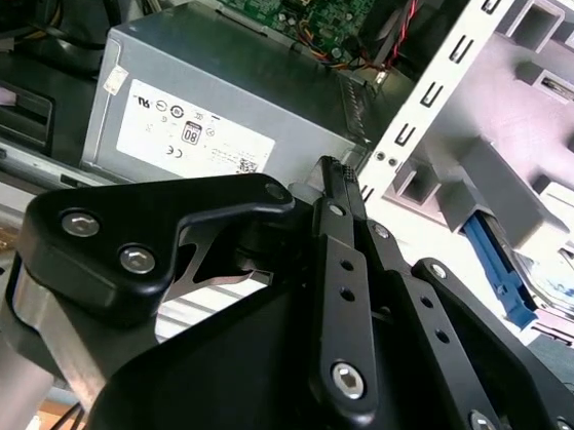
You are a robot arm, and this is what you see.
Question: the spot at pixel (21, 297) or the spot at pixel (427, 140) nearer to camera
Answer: spot at pixel (21, 297)

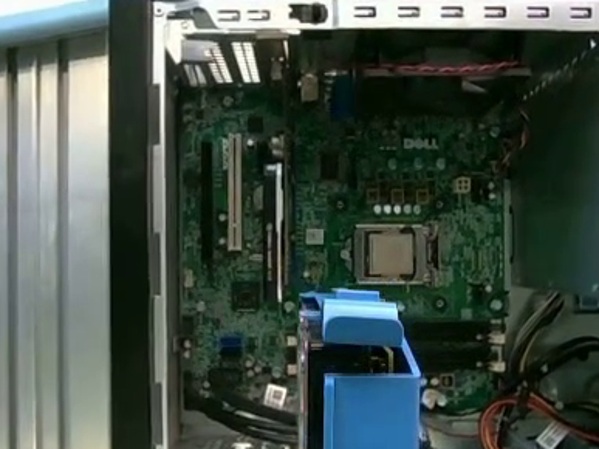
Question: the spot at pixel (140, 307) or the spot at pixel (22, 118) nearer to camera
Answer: spot at pixel (140, 307)

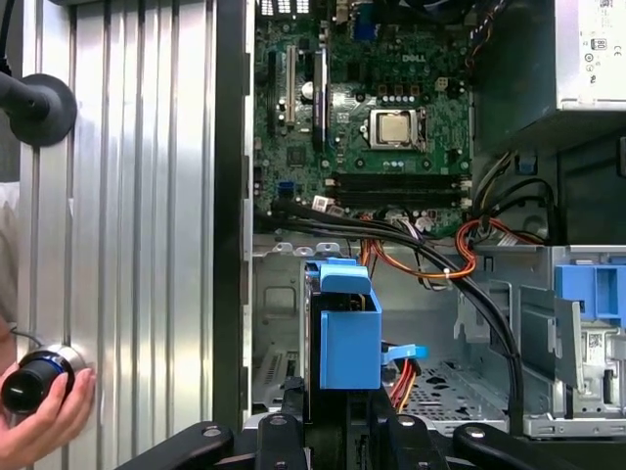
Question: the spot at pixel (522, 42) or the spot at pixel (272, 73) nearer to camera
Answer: spot at pixel (522, 42)

